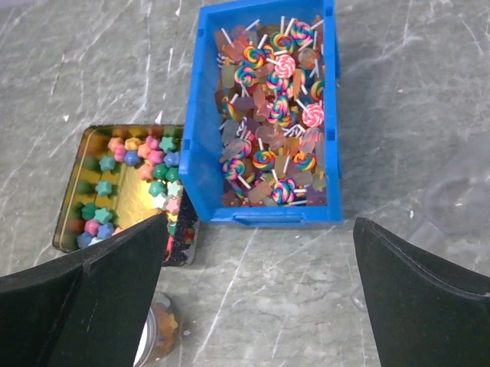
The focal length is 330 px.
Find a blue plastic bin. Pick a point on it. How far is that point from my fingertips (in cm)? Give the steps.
Where the fingertips would meet: at (258, 223), depth ≈ 14.9 cm
Blue plastic bin: at (226, 15), depth ≈ 37.4 cm
Ahead = object depth - fingertip depth = 37.4 - 14.9 = 22.5 cm
Right of the fingertips ≈ -4.6 cm
Down from the fingertips ≈ -20.7 cm
Straight-line distance = √(ahead² + right² + down²) = √(22.5² + (-4.6)² + (-20.7)²) = 30.9 cm
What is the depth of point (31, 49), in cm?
61.6
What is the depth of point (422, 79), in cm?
40.3
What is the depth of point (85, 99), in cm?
54.1
